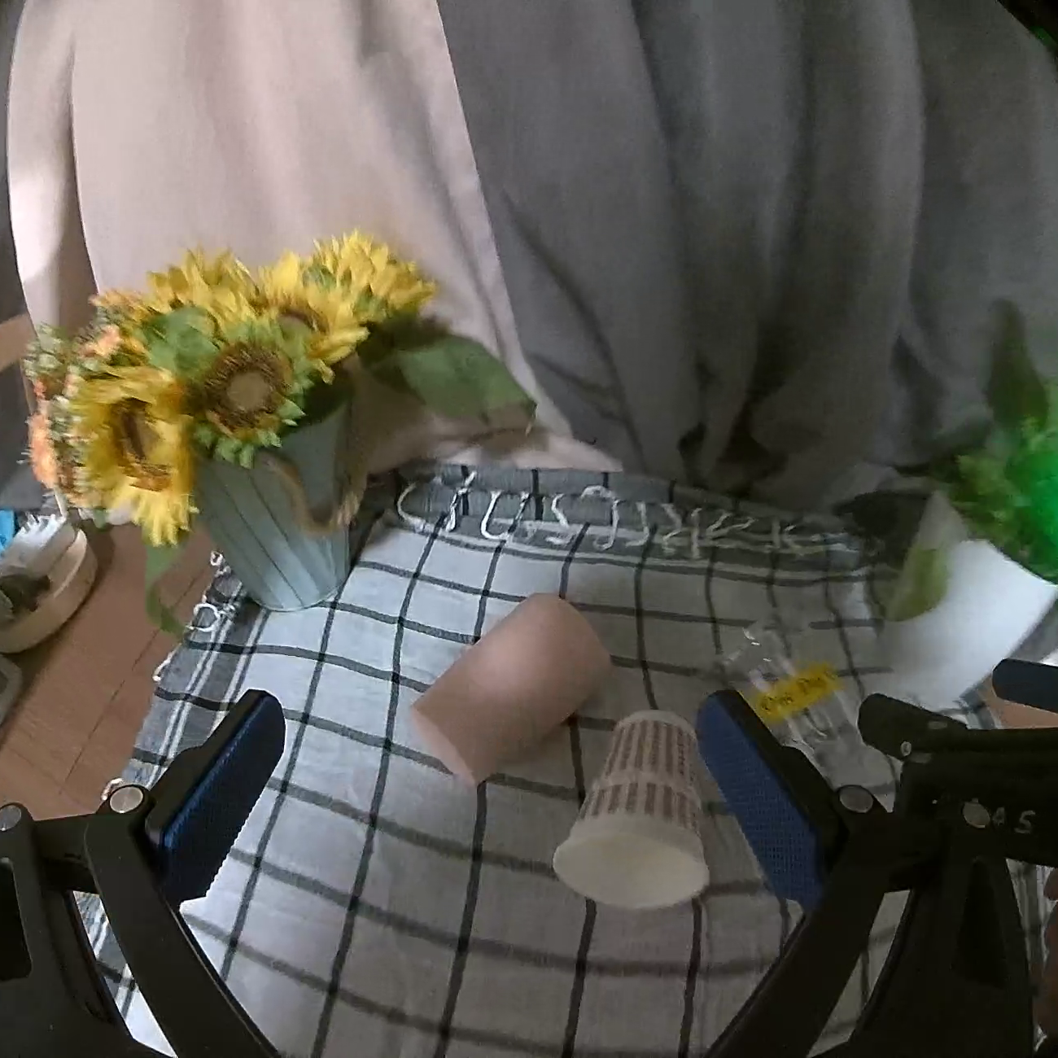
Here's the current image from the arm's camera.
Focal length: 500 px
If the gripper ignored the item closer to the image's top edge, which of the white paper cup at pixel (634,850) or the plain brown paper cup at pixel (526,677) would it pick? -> The white paper cup
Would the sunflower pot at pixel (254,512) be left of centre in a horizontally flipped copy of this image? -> No
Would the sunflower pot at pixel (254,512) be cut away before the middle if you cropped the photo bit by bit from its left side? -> Yes
